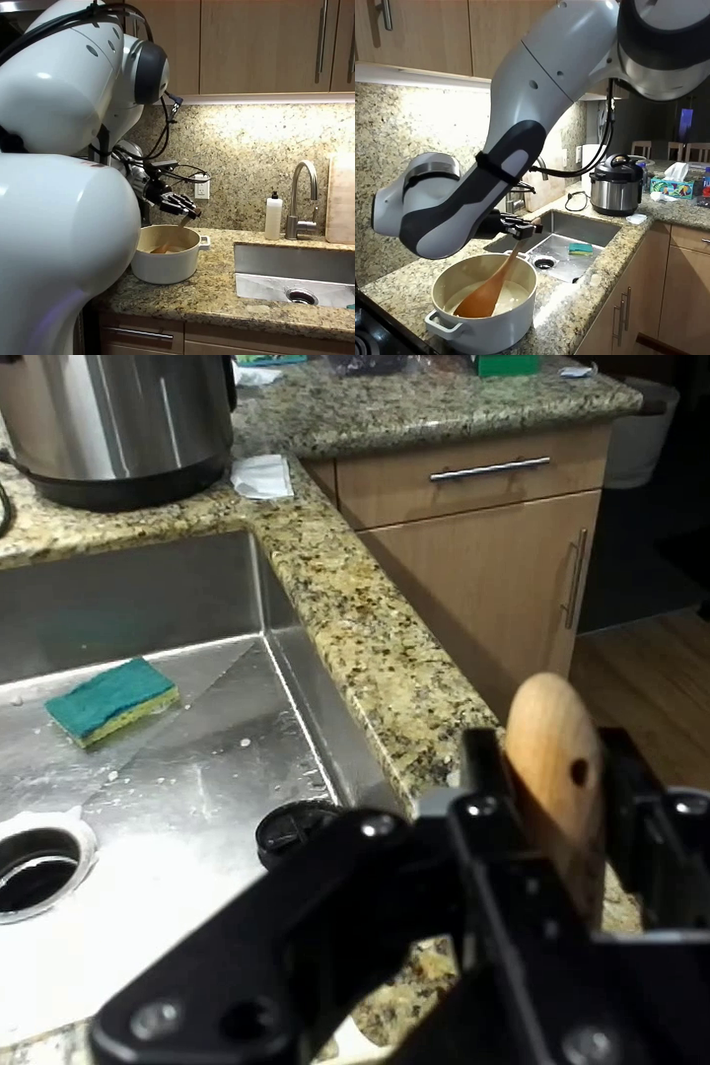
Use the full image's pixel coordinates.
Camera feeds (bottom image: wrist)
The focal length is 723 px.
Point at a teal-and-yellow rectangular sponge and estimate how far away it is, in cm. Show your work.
Pixel: (115, 699)
Edges: (60, 726), (164, 675)
Span in the image = sqrt((164 - 60)**2 + (726 - 675)**2) = 116 px
True span ~ 11.2 cm
Distance = focal length * true span / span in the image = 723 * 11.2 / 116 = 69.8 cm
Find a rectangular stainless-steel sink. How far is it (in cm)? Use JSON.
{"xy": [159, 596], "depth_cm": 78.6}
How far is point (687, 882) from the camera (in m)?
0.105
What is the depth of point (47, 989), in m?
0.532
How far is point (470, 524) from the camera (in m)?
1.165
